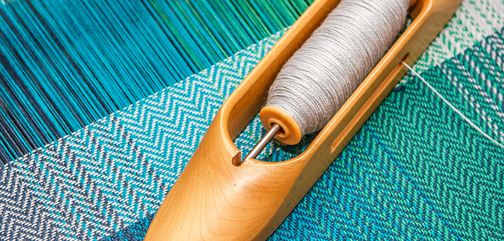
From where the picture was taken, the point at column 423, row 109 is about 10.3 in away.
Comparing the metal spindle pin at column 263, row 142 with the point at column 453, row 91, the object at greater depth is the point at column 453, row 91.
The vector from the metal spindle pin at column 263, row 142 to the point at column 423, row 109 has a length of 3.6 in.
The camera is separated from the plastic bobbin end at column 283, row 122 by 8.9 in.
